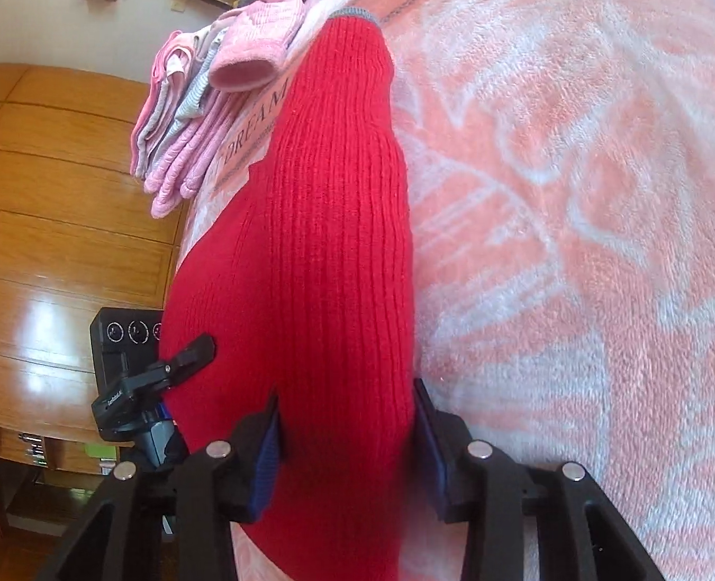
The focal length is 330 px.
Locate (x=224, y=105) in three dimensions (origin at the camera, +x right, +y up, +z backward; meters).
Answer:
(-0.239, 0.342, -0.486)

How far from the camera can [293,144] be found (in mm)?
104

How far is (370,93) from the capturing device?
11.4cm

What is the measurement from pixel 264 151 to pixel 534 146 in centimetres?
29.0

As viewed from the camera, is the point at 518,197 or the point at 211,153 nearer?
the point at 518,197

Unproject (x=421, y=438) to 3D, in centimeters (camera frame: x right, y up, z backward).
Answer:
(1.9, -4.3, -8.8)

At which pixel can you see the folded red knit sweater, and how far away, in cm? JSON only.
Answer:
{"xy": [329, 259], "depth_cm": 9.8}

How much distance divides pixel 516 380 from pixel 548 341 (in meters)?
0.015

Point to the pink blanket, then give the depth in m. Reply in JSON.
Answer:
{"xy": [588, 201], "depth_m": 0.075}

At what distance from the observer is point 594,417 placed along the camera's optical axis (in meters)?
0.062

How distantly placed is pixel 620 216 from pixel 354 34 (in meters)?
0.138

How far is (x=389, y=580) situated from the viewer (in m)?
0.086

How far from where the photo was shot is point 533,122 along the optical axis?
0.092m

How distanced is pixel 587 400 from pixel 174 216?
205.1 cm

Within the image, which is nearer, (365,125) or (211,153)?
(365,125)

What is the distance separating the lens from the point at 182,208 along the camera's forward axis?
1723 millimetres

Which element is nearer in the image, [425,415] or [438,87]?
[425,415]

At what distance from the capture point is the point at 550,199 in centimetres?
8.5

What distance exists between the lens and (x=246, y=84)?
39.4cm
